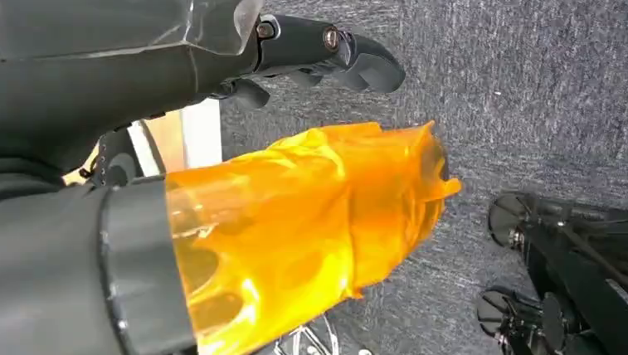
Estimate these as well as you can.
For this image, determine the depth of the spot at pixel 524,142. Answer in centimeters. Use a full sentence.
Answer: From where the picture was taken, the spot at pixel 524,142 is about 52.7 centimeters away.
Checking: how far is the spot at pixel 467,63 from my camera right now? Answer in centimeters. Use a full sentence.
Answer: In this image, the depth of the spot at pixel 467,63 is roughly 55.3 centimeters.
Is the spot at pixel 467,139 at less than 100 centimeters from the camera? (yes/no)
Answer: Yes
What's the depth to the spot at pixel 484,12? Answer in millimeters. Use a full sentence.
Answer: From the viewpoint of this photo, the spot at pixel 484,12 is 521 millimeters away.
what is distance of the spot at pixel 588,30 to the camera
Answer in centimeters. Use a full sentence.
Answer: Measured from the camera, the spot at pixel 588,30 is 45.4 centimeters away.
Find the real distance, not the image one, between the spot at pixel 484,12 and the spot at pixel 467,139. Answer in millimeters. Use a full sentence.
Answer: The spot at pixel 484,12 and the spot at pixel 467,139 sit about 192 millimeters from each other.
